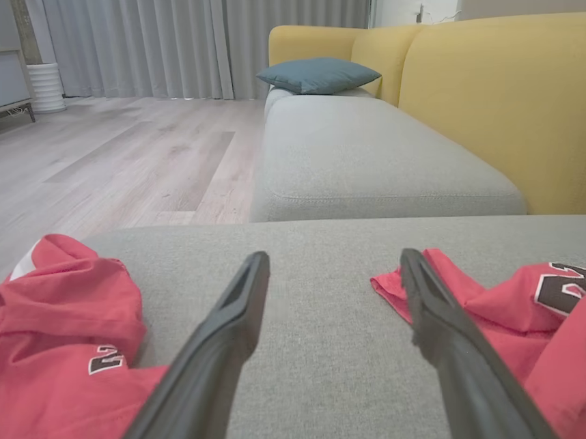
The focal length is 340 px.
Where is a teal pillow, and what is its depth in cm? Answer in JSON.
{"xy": [313, 76], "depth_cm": 159.6}
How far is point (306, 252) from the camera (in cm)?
37.7
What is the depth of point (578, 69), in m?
0.610
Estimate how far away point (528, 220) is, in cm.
47.4
